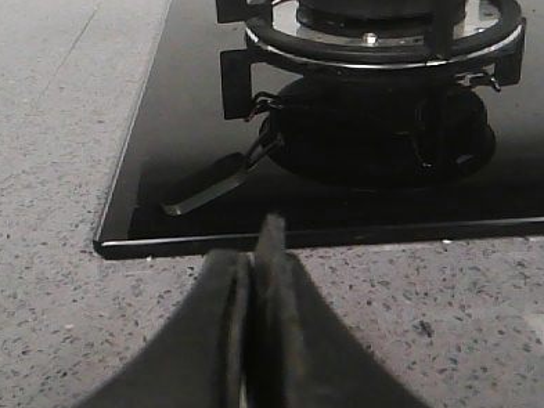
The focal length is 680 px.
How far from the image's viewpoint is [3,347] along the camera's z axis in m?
0.211

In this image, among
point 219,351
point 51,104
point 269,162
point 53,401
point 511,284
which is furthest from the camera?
point 51,104

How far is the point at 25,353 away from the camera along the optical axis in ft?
0.685

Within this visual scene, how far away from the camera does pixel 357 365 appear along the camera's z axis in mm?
84

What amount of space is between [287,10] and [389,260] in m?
0.263

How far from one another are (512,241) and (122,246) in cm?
14.0

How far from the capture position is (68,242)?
25.7cm

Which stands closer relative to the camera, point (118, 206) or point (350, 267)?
point (350, 267)

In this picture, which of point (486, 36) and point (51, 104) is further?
point (486, 36)

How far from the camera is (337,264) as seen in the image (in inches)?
9.39

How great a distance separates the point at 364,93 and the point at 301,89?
35 mm

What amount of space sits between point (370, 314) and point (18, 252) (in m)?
0.131

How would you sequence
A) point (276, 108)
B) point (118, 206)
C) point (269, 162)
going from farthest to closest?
point (276, 108) > point (269, 162) > point (118, 206)

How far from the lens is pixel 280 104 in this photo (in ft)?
1.142

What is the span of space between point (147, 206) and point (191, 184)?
0.074 feet

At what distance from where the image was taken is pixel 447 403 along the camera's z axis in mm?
187

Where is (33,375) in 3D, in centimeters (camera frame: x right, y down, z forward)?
(-6.9, 4.9, 20.1)

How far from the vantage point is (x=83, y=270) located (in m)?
0.242

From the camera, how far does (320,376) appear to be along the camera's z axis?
0.259 ft

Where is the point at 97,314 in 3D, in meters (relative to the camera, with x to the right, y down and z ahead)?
(-0.056, 0.035, 0.222)

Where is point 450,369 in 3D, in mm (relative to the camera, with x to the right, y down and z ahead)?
(50, 46, 196)

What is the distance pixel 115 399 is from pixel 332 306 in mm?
153

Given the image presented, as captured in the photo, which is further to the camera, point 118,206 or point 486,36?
point 486,36
